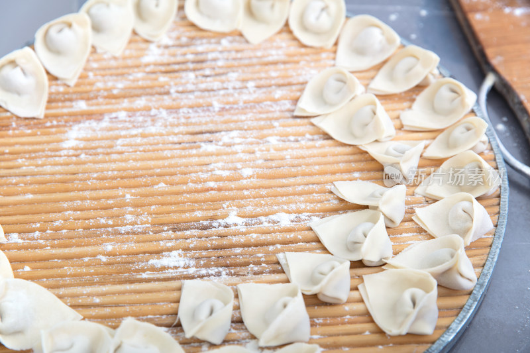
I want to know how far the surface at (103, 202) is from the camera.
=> About 59.0 centimeters.
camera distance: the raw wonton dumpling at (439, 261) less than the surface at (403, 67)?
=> Yep
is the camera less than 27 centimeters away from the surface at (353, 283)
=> Nope
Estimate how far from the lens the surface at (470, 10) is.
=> 75.6 centimeters, roughly.
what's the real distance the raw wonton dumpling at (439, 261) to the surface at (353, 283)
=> About 6.4 centimeters, straight-line.
